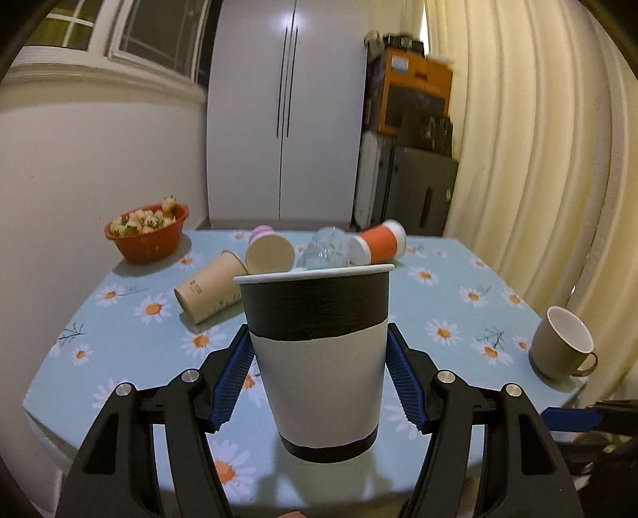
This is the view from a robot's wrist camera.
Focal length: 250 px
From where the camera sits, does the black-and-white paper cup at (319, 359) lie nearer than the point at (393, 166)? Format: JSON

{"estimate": true}

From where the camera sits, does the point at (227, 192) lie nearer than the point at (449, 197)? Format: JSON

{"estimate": false}

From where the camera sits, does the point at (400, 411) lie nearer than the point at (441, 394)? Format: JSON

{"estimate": false}

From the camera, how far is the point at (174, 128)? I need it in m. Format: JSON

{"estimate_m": 0.939}

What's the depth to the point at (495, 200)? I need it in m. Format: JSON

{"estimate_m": 0.883}

